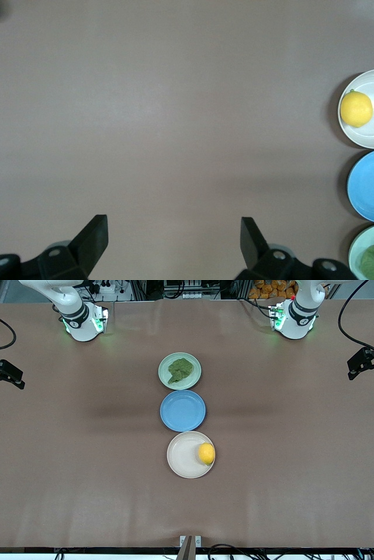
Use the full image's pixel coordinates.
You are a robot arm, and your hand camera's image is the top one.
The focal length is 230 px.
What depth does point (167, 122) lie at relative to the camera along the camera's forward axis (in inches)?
23.61

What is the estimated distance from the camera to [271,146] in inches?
23.34

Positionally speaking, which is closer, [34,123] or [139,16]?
[139,16]

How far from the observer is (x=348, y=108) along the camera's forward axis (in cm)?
53.3

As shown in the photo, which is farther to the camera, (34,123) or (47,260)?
(34,123)

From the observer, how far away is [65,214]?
63.6 centimetres

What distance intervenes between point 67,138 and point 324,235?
2.447 feet

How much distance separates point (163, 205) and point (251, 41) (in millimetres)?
488

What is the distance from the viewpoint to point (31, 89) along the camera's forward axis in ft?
1.988

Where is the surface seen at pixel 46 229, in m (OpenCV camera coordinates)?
(-0.406, 0.250, 0.643)

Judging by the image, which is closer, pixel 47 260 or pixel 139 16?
pixel 47 260

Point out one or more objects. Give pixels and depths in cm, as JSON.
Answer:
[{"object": "lemon", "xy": [356, 108], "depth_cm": 52.6}]

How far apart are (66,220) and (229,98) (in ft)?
1.860

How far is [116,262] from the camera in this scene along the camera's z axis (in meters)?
0.642

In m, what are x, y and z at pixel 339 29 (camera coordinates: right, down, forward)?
(0.376, -0.282, 0.559)

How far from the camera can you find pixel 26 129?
0.617 m

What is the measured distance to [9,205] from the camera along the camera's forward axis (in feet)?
2.099

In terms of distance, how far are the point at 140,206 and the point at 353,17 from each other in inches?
28.73
